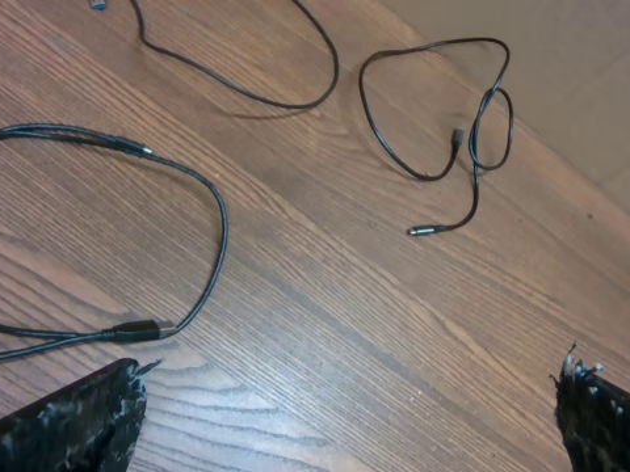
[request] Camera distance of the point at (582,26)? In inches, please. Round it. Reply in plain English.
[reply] From the lens, the point at (582,26) is about 20 in away.
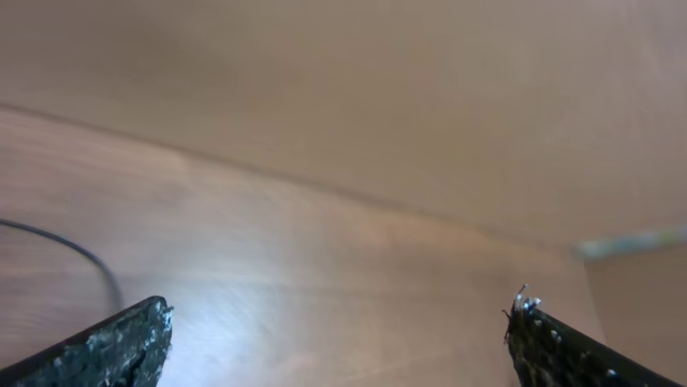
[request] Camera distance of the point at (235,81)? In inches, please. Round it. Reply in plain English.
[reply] From the lens, the point at (235,81) is about 14 in away.
